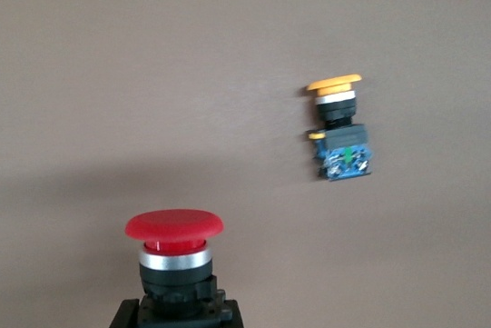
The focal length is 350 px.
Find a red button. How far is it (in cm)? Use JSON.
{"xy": [173, 232], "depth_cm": 12.9}
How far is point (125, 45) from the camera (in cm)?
27.9
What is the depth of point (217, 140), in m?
0.29
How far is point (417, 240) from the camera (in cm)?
30.7
